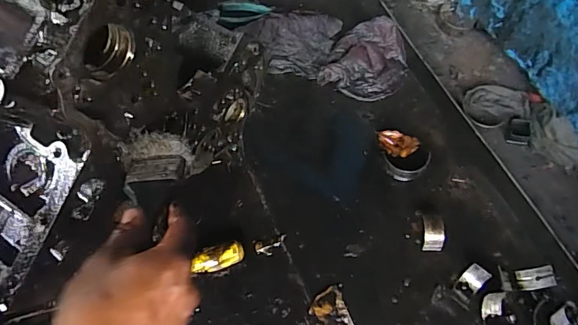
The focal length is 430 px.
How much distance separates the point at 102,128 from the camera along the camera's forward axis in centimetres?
34.5

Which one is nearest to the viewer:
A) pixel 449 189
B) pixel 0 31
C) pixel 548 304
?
pixel 0 31

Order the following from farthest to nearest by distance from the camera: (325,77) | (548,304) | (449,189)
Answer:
(325,77) > (449,189) > (548,304)

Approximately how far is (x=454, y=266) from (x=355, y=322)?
0.501ft

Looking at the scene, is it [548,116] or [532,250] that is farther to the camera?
[548,116]

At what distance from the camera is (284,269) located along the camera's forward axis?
0.575 m

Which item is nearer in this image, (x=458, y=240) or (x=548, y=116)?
(x=458, y=240)

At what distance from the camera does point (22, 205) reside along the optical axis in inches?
14.71

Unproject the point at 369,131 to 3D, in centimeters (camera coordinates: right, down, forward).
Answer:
(12.6, -4.9, 67.6)

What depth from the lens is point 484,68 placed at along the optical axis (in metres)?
0.754

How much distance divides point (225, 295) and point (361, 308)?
17.7 centimetres

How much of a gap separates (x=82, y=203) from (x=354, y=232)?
35.5 cm

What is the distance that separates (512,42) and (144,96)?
23.41 inches

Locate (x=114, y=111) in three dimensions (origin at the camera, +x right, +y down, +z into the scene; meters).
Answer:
(-0.145, -0.042, 0.357)

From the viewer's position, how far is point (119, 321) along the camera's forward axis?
245 mm

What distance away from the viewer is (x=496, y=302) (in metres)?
0.541

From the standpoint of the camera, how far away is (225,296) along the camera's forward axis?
0.559 metres

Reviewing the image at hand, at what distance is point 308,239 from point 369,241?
0.085 m

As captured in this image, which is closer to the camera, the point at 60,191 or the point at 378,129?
the point at 60,191

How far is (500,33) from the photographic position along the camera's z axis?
709 millimetres

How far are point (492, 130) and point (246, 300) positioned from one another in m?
0.461

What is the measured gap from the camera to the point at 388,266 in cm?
57.4

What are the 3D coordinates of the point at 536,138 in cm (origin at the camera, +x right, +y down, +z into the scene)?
(37.8, -3.7, 65.5)
